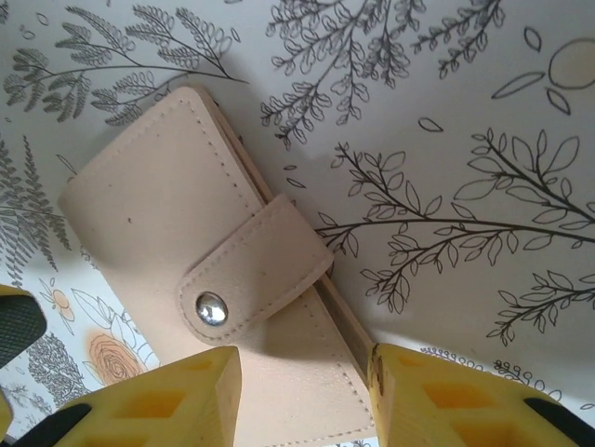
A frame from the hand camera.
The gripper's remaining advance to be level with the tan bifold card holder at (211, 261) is 0.01 meters.
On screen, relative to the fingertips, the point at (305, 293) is higher.
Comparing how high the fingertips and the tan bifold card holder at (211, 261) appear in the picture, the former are lower.
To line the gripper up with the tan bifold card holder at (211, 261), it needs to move 0.02 meters to the left.
